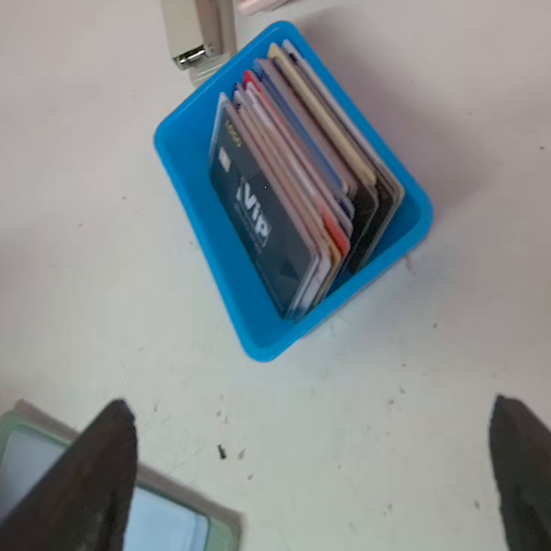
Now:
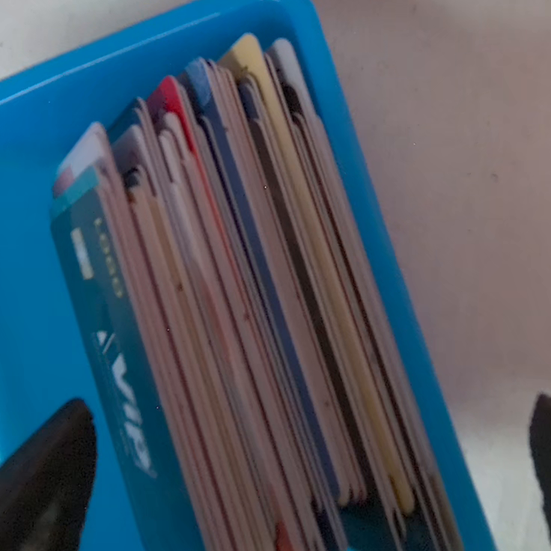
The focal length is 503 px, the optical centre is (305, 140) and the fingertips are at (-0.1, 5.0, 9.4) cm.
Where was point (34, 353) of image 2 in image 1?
[215, 215]
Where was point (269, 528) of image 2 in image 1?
[318, 214]
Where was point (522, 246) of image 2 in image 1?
[435, 106]
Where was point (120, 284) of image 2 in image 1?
[241, 142]
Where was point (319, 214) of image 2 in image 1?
[313, 92]
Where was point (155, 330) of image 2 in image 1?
[258, 154]
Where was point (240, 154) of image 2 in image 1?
[278, 84]
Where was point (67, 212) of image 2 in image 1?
[216, 143]
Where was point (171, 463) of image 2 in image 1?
[275, 204]
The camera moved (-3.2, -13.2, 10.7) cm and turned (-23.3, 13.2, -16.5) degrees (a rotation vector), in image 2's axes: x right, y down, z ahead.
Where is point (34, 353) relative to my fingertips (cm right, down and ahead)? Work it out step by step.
In image 1: (215, 215)
Lens distortion: small
With the camera's turn undone = (215, 215) rotated by (23.3, -13.2, 16.5) degrees = (94, -44)
Shift in y = -44 - 353 = -397 px
Pixels from centre = -44 - 140 = -184 px
Depth = (focal length * move down - pixels from centre * move ahead) / shift = (503 * (-13.2) - (-184) * 10.7) / (-397) = (-6639.6 - (-1968.8)) / (-397) = -4670.8 / (-397) = 11.8 cm
Right of the camera: about -6.3 cm
Down from the camera: about 4.7 cm
From the fingertips = (right, down, depth) - fingertips = (-6.3, 4.7, 11.8) - (-0.1, 5.0, 9.4) = (-6.2, -0.3, 2.4) cm
Between the fingers? no
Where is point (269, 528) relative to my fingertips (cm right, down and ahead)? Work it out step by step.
In image 1: (318, 214)
Lens distortion: small
With the camera's turn undone = (318, 214) rotated by (23.3, -13.2, 16.5) degrees = (207, -10)
Shift in y = -10 - 528 = -538 px
Pixels from centre = -10 - 140 = -150 px
Depth = (focal length * move down - pixels from centre * move ahead) / shift = (503 * (-13.2) - (-150) * 10.7) / (-538) = (-6639.6 - (-1605)) / (-538) = -5034.6 / (-538) = 9.4 cm
Right of the camera: about -0.7 cm
Down from the camera: about 6.8 cm
From the fingertips = (right, down, depth) - fingertips = (-0.7, 6.8, 9.4) - (-0.1, 5.0, 9.4) = (-0.6, 1.8, 0.0) cm
Between the fingers? maybe
